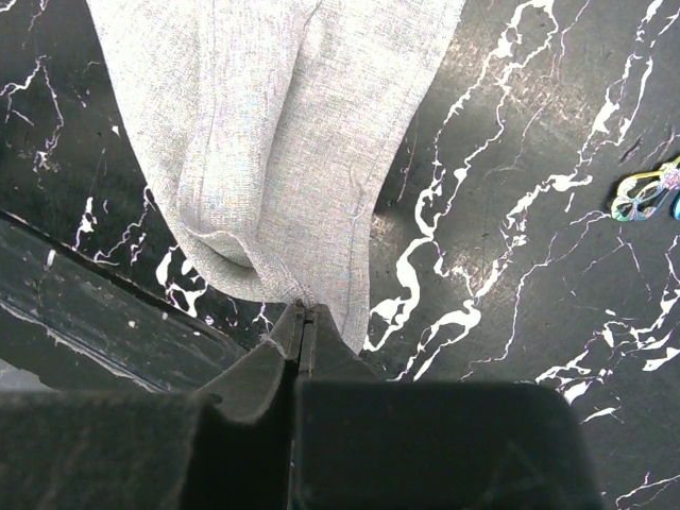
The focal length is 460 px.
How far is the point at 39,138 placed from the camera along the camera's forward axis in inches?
12.01

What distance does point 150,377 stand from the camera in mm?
353

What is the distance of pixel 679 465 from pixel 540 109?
253mm

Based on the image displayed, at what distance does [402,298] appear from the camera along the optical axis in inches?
11.77

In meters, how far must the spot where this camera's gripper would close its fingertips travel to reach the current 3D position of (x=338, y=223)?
0.123

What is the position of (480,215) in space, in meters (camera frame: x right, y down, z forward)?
(0.083, -0.024, 0.275)

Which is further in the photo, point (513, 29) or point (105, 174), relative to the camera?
point (105, 174)

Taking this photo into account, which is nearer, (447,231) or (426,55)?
(426,55)

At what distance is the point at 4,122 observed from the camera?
30.6 centimetres

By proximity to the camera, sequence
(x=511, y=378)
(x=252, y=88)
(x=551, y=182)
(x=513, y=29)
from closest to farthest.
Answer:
(x=252, y=88) < (x=513, y=29) < (x=551, y=182) < (x=511, y=378)

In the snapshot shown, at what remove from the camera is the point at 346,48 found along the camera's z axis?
25.3 cm

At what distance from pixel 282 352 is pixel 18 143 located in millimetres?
310

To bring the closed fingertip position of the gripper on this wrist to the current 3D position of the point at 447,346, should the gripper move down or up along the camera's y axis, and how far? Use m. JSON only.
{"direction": "down", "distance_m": 0.041}

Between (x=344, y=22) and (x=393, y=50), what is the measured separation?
0.030 metres

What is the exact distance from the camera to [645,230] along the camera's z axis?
26.3 cm

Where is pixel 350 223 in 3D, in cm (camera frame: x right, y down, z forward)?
(0.6, -1.8, 27.0)

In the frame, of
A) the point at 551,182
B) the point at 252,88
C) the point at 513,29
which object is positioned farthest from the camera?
the point at 551,182

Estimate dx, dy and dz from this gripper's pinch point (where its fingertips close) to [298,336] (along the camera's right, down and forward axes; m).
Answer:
(0.000, 0.001, -0.032)

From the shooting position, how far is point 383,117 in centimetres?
26.2

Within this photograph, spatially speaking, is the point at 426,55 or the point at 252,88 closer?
the point at 252,88

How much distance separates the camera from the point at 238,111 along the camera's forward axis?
8.36 inches

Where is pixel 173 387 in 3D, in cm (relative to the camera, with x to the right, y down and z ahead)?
(-12.9, 10.2, 35.2)

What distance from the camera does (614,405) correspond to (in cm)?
29.9

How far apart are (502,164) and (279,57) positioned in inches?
5.34

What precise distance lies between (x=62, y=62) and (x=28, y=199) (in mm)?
100

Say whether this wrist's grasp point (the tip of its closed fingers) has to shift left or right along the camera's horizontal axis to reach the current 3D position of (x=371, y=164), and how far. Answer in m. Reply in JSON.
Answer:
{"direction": "right", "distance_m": 0.029}

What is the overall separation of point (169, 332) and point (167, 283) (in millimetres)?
40
